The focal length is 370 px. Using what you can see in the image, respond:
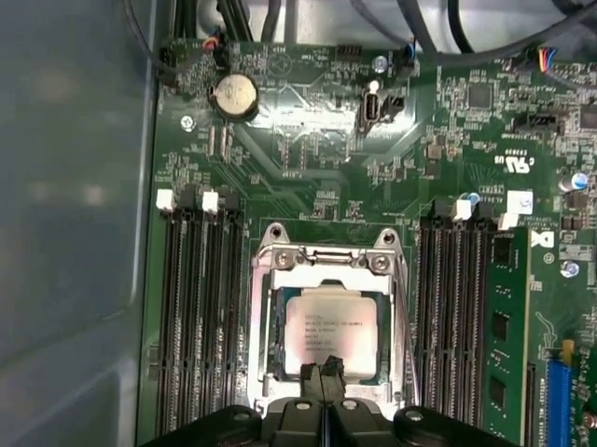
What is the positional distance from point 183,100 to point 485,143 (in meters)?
0.155

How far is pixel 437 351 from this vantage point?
0.594 ft

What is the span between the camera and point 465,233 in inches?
7.07

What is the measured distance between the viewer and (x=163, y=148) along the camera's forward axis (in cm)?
18.4

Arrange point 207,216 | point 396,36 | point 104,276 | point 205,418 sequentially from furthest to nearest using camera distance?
point 396,36, point 207,216, point 104,276, point 205,418

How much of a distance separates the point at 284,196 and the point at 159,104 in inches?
3.07

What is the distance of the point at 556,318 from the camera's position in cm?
18.5

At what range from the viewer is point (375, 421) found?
10.2 centimetres

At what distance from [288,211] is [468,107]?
4.19 inches

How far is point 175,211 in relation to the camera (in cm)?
17.4

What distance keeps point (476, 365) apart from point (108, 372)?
17.0 cm

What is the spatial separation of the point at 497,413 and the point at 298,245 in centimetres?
11.9

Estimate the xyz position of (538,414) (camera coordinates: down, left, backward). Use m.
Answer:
(0.094, -0.121, -0.183)

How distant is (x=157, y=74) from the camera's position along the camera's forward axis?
6.96 inches

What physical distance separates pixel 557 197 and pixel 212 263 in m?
0.177

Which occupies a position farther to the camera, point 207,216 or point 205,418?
point 207,216

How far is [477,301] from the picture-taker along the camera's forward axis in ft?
0.589

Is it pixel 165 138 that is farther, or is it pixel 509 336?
pixel 165 138

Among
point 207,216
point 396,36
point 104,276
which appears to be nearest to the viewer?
point 104,276

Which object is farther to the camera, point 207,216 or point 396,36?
point 396,36

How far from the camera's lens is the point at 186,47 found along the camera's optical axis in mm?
186

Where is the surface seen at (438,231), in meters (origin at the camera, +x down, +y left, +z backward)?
(0.001, -0.069, -0.180)

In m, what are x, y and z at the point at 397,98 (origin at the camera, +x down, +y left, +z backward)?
(-0.063, -0.048, -0.177)
